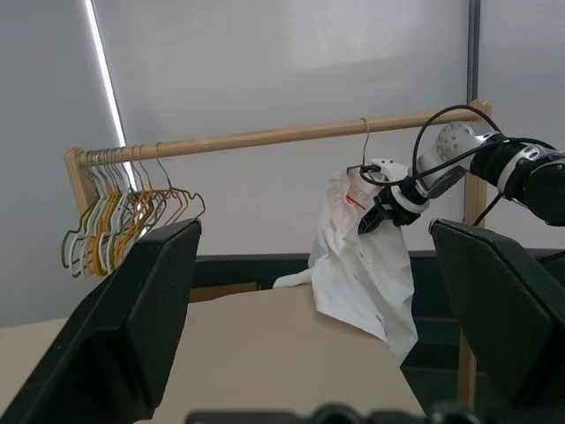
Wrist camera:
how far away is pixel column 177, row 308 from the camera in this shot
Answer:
81 mm
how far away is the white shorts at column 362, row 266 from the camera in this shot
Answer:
607 mm
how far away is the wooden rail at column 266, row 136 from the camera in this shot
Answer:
686 mm
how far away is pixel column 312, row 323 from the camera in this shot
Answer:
597 mm
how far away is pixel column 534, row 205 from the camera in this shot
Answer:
358 mm
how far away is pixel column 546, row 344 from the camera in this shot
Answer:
62 mm
